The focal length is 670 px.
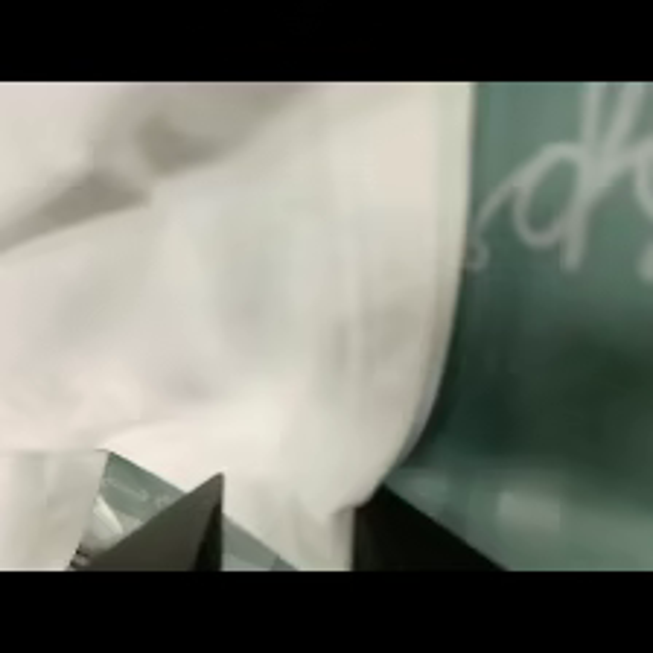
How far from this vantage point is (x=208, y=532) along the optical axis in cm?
16.3

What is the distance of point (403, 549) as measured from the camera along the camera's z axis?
0.477ft

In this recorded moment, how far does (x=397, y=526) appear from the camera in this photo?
15.6 cm
